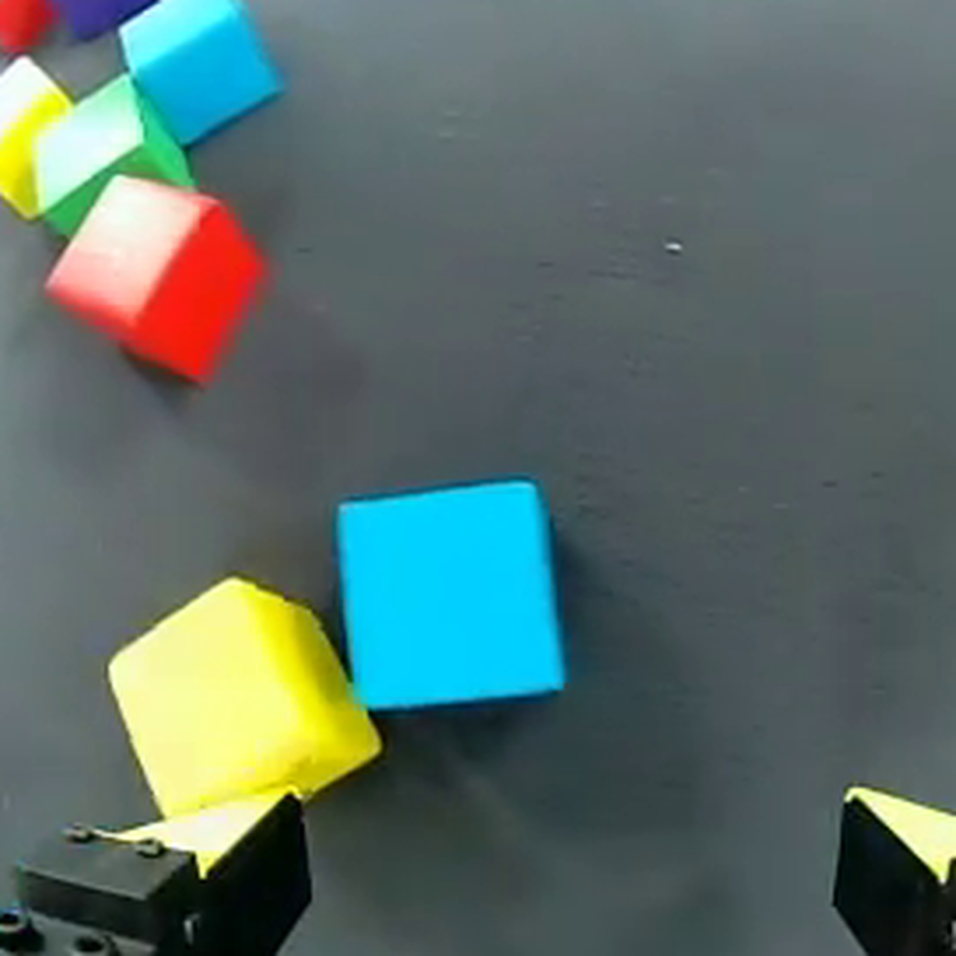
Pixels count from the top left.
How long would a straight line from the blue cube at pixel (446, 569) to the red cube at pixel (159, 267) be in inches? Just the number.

3

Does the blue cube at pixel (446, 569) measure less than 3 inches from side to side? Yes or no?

Yes

